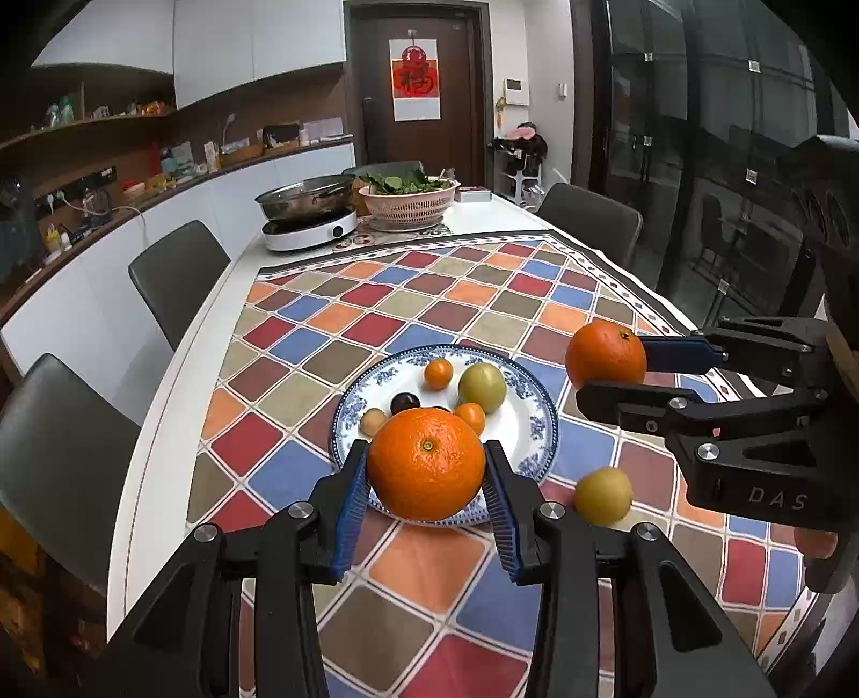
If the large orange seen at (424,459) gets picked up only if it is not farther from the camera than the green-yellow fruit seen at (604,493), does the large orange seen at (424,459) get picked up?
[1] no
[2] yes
[2]
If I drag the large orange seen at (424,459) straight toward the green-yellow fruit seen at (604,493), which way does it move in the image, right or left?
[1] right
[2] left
[1]
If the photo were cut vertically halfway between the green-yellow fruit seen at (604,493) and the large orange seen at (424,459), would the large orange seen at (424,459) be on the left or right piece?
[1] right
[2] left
[2]
